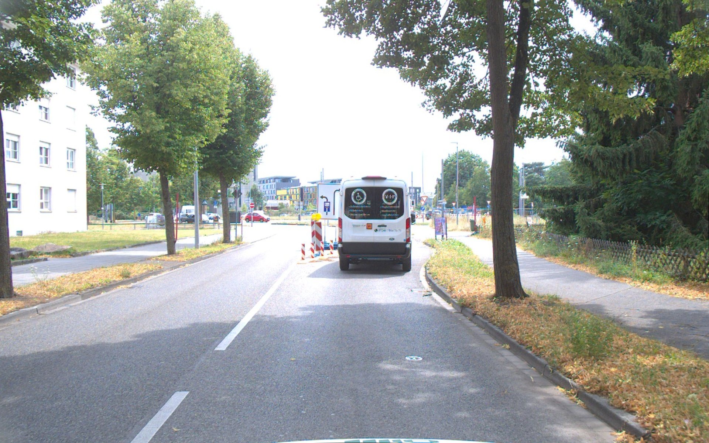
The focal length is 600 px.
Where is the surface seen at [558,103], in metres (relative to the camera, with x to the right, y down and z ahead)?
(3.71, -2.05, 11.16)

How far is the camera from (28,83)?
10.3 m

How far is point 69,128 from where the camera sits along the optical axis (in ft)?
134

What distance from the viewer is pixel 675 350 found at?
19.7 ft

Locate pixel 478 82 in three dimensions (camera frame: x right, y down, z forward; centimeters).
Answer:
(221, -242, 1119)

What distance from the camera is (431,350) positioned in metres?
6.82

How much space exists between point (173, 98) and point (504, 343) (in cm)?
1637

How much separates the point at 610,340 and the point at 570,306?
292cm

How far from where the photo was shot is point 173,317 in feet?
29.4

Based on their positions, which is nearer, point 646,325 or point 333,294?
point 646,325

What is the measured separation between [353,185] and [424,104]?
4.20 meters

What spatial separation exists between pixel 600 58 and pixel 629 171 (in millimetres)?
12831

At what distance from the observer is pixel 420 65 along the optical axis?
33.9 feet

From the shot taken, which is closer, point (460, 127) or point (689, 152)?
point (460, 127)

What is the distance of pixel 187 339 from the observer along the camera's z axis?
23.7ft

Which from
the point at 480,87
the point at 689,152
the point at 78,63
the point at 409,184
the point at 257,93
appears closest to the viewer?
the point at 78,63

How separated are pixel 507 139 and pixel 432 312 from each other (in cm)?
285

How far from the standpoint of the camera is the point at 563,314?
784 cm

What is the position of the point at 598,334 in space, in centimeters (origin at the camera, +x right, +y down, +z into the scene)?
(233, 109, 584)

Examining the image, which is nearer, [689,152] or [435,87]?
[435,87]

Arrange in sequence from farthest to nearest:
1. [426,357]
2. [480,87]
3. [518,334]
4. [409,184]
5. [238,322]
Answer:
[409,184]
[480,87]
[238,322]
[518,334]
[426,357]

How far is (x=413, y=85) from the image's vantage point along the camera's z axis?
11.1 metres

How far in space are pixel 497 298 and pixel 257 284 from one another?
5.81 m
